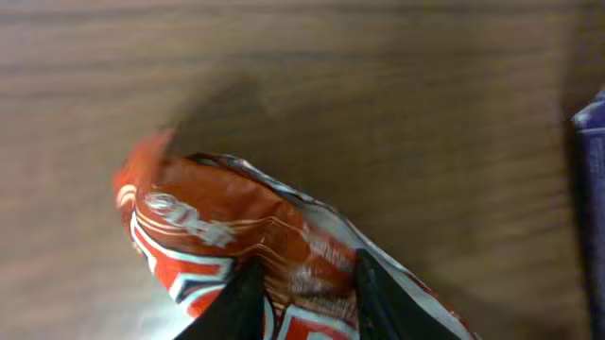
**Is the spot at (42, 230) or is the red snack bar at (228, 237) the farther one from the camera?**
The spot at (42, 230)

**dist the spot at (169, 222) to the red snack bar at (228, 237)?**
1.7 centimeters

**What is the distance between the camera and the spot at (234, 280)?**
7.7 centimeters

**What's the distance from my viewpoint to the spot at (230, 264)?**
8.5 centimeters

